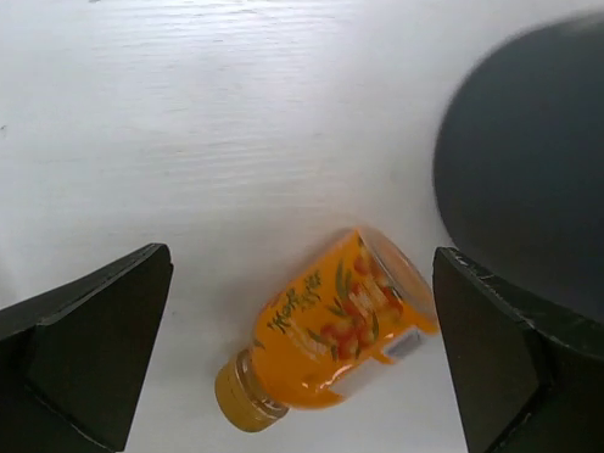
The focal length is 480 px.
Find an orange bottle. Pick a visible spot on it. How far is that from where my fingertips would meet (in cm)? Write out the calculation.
Where the fingertips would meet: pixel (298, 256), depth ≈ 14.9 cm
Orange bottle: pixel (358, 311), depth ≈ 20.6 cm
Ahead = object depth - fingertip depth = 20.6 - 14.9 = 5.7 cm
Right of the fingertips ≈ 2.4 cm
Down from the fingertips ≈ 3.0 cm
Total distance = sqrt(ahead^2 + right^2 + down^2) = sqrt(5.7^2 + 2.4^2 + 3.0^2) = 6.9 cm
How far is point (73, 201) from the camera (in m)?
0.24
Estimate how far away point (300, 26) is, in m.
0.24
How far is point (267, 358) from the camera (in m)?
0.22
